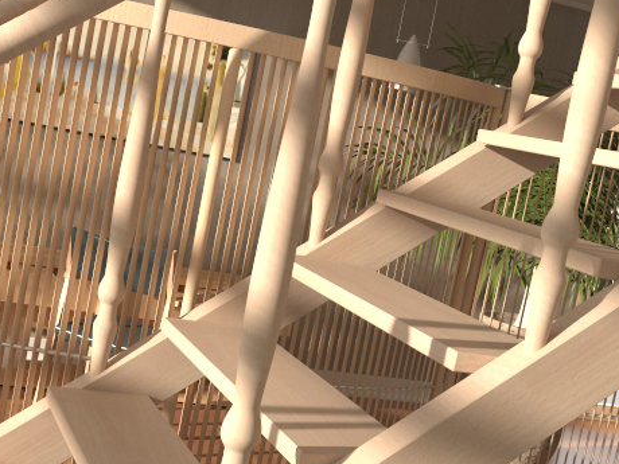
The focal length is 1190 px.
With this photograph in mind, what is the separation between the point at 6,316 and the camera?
2.61 metres

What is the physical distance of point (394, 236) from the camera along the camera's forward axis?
263 centimetres

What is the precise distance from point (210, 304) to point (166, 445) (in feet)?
1.48

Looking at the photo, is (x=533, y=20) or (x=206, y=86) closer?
(x=533, y=20)

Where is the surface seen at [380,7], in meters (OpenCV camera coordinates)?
(0.38, -1.19, 6.39)

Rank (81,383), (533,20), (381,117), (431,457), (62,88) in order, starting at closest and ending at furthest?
(431,457) → (81,383) → (533,20) → (62,88) → (381,117)

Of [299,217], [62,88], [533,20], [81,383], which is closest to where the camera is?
[299,217]

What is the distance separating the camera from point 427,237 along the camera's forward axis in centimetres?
265

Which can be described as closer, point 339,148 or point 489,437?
point 489,437

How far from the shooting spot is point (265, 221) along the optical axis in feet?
5.12

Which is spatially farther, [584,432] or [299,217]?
[584,432]

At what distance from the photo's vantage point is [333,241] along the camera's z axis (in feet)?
8.46

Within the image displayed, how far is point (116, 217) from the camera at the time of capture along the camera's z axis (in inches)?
95.4

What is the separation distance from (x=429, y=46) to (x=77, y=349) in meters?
2.48

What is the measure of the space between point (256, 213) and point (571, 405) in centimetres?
111

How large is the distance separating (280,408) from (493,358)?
0.36m

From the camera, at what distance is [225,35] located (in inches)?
102

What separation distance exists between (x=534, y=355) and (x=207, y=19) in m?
1.21

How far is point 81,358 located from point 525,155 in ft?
3.59

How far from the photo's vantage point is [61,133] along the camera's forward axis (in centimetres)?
258

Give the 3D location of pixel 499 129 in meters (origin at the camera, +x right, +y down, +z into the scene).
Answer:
(0.44, -0.23, 2.73)

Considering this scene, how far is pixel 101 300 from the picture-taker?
8.03 ft

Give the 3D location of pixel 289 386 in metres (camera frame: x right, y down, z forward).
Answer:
(-0.03, 0.27, 2.06)
